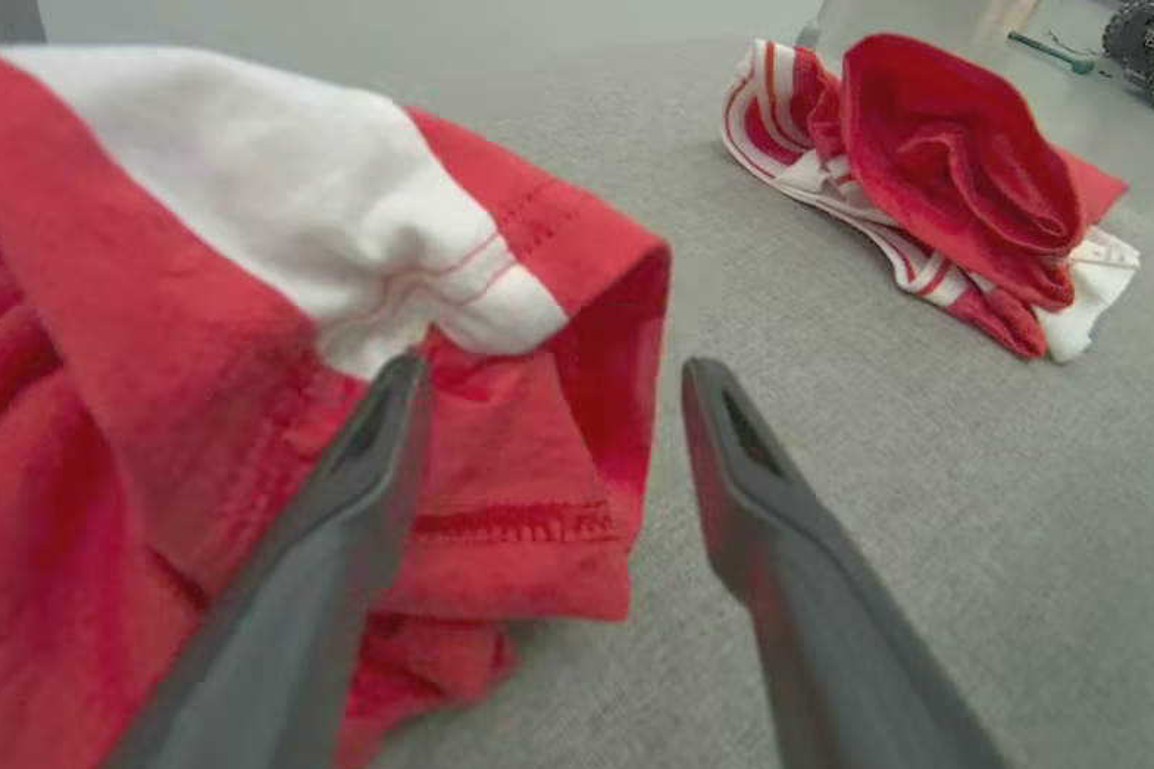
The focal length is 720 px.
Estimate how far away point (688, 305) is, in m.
0.240
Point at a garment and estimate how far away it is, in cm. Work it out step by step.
Location: (903, 149)
Endpoints: (764, 41), (1110, 304)
Apparent size = √((1110 − 764)² + (304 − 41)²) = 435 px
True size ≈ 18.5 cm
Distance from the camera = focal length × true size / apparent size = 720 × 18.5 / 435 = 30.6 cm
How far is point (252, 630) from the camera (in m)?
0.065
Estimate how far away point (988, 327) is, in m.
0.265
